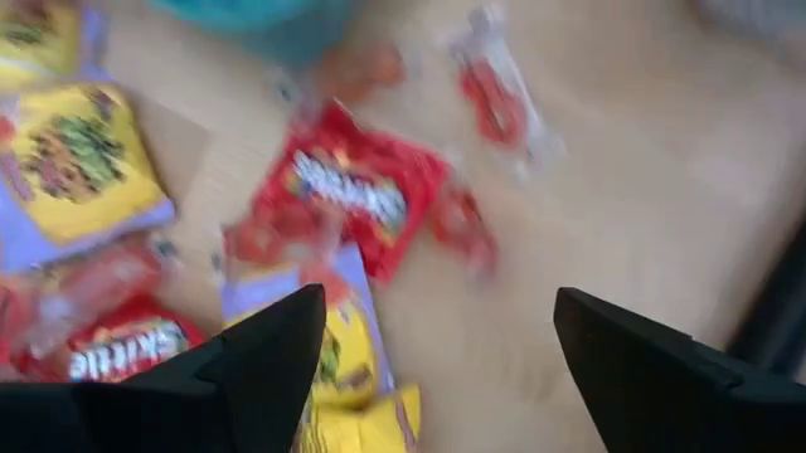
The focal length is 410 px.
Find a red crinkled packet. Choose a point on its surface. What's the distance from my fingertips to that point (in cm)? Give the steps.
Where the fingertips would meet: pixel (443, 299), depth ~ 10.9 cm
Red crinkled packet: pixel (370, 174), depth ~ 19.4 cm
Ahead = object depth - fingertip depth = 19.4 - 10.9 = 8.5 cm
Right of the fingertips ~ -2.6 cm
Down from the fingertips ~ -4.5 cm
Distance = sqrt(ahead**2 + right**2 + down**2) = sqrt(8.5**2 + (-2.6)**2 + (-4.5)**2) = 10.0 cm
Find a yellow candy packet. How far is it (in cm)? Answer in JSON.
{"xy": [375, 429], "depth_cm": 19.6}
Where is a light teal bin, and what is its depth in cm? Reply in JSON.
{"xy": [286, 29], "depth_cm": 20.3}
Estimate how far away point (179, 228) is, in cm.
21.1
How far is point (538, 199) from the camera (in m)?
0.207
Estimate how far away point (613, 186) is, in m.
0.206
